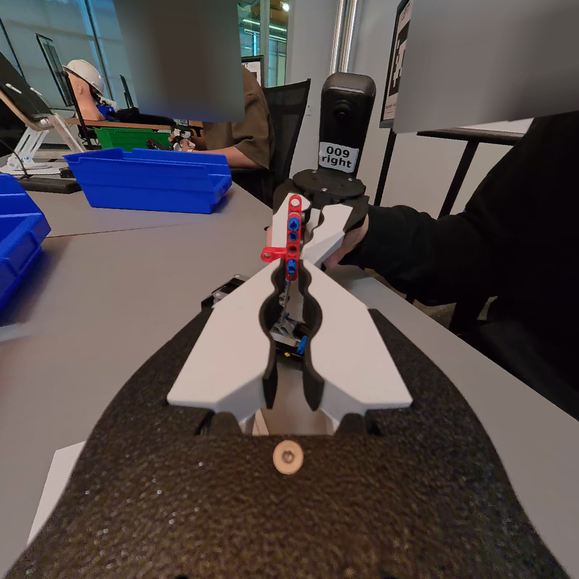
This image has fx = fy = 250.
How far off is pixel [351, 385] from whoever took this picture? 68 mm
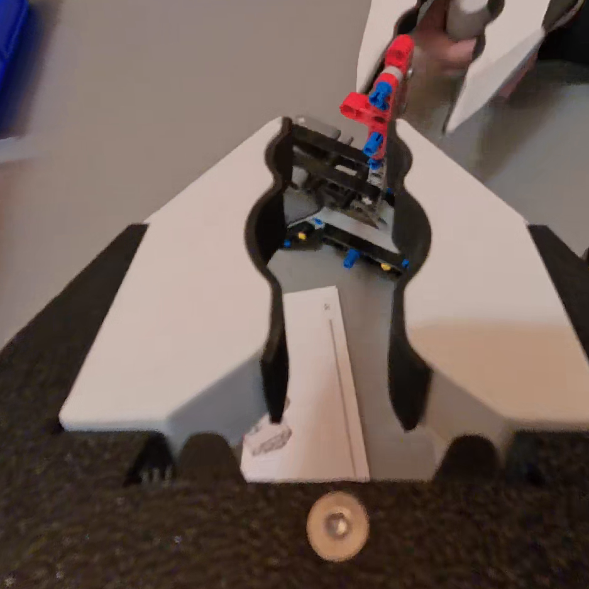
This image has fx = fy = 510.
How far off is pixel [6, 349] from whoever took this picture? 80 mm
